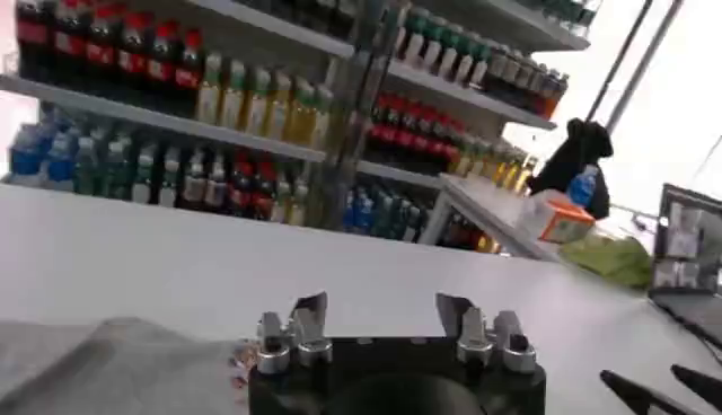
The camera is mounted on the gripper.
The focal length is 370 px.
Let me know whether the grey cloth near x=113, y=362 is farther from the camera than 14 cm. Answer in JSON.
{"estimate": true}
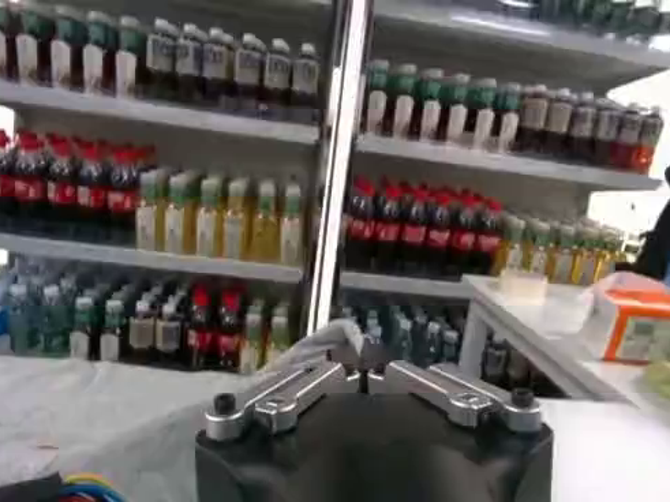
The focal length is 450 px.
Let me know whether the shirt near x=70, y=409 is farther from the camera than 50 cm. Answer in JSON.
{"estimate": false}
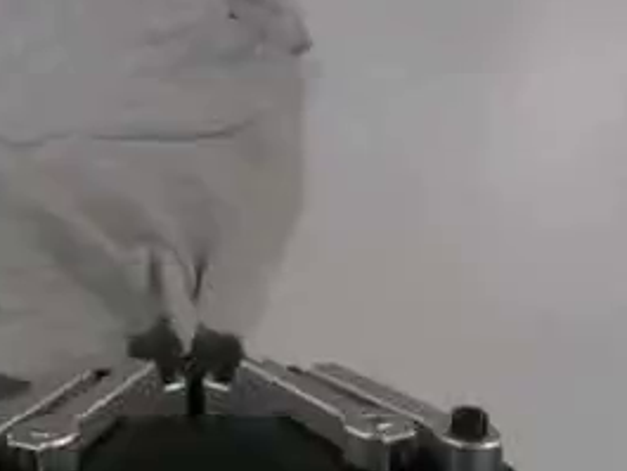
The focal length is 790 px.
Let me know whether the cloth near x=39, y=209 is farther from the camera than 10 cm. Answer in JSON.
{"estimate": true}
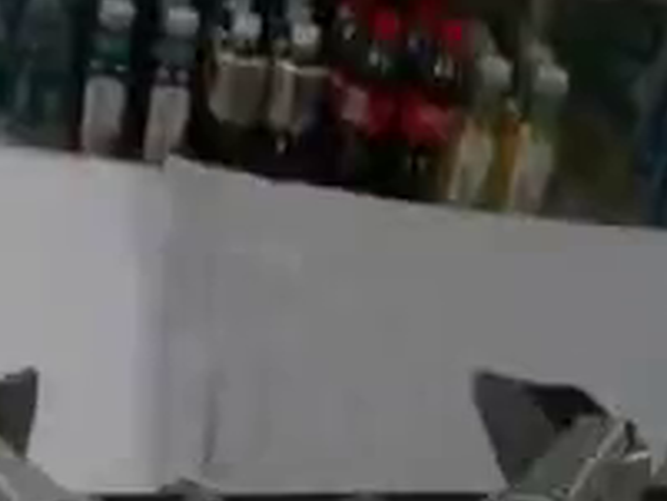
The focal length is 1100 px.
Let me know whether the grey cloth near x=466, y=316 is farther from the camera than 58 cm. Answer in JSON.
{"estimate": false}
